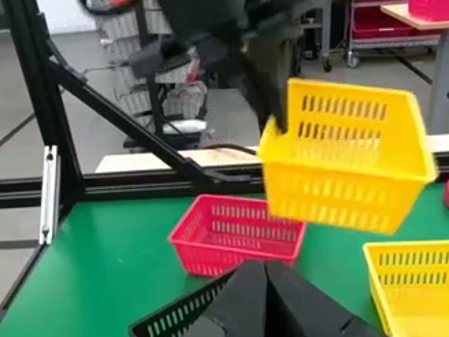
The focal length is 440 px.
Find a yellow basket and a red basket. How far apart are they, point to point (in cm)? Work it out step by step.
Yellow basket: pixel (340, 114), depth ~ 39.7 cm
Red basket: pixel (226, 233), depth ~ 57.9 cm
Offset in the image plane ~ 15.6 cm
Depth offset = 57.9 - 39.7 = 18.2 cm
Total distance = sqrt(offset in the image plane**2 + depth offset**2) = sqrt(15.6**2 + 18.2**2) = 24.0 cm
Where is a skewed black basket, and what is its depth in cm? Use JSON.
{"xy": [166, 323], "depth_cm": 41.9}
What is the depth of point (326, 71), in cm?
368.2
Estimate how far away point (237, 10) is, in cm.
28.1
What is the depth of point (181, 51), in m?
0.335
